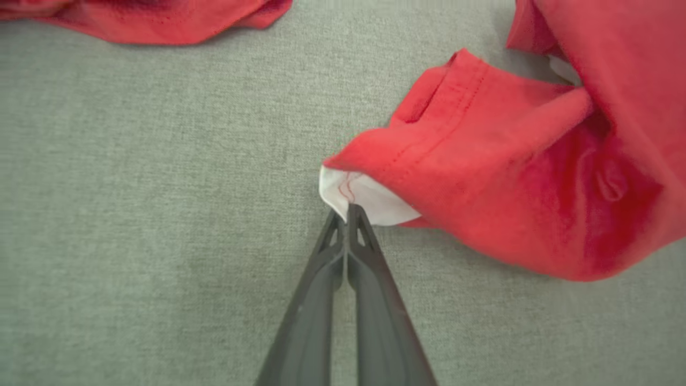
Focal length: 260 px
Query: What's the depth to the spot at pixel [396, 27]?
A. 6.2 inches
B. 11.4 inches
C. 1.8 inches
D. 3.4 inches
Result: A
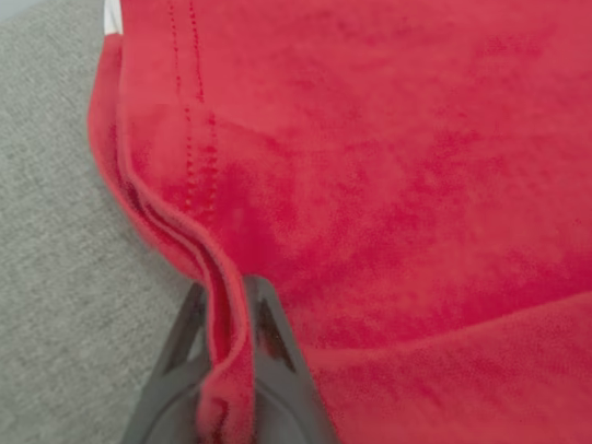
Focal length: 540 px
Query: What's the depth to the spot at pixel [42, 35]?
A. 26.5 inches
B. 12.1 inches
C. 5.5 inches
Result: C
